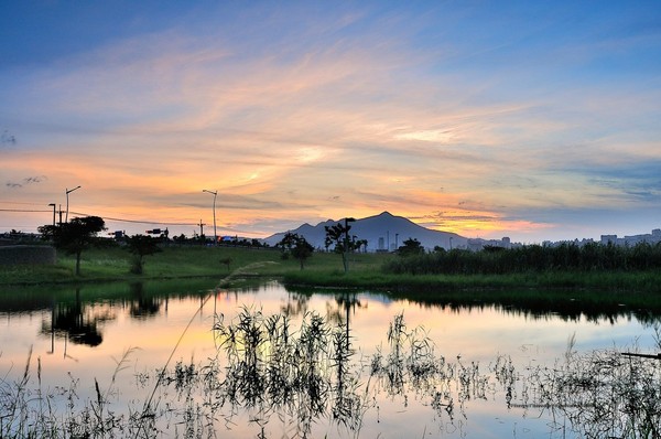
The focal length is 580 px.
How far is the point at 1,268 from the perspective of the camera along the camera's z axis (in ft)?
228

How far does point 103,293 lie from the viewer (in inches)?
2196

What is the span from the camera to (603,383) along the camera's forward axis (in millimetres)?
17125

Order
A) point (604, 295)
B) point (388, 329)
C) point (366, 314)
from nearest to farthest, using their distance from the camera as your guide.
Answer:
1. point (388, 329)
2. point (366, 314)
3. point (604, 295)

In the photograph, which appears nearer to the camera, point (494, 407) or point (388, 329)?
point (494, 407)

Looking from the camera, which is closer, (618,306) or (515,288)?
(618,306)

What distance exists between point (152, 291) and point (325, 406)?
4712cm

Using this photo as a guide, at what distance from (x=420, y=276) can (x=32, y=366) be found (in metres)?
44.3

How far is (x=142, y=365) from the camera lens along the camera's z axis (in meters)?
21.5

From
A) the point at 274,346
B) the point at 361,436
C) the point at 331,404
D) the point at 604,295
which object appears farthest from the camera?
the point at 604,295

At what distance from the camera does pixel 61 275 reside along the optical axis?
7112 centimetres

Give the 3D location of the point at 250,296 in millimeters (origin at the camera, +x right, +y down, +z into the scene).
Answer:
(-7792, 7469, 57000)

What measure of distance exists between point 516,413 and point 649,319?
69.7 feet

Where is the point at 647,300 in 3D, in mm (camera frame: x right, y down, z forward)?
(22157, 5665, 40875)

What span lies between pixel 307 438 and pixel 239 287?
195ft

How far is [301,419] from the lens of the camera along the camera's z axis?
14633mm

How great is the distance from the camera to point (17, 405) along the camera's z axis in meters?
15.3

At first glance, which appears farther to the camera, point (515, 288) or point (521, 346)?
point (515, 288)

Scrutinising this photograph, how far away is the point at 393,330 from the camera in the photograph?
28469mm

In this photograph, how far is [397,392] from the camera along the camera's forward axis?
17141 millimetres

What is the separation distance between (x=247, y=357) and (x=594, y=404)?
38.3ft

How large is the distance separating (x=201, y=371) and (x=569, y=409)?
11594mm

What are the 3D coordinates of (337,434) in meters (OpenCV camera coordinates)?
(0.17, 4.97, 13.56)
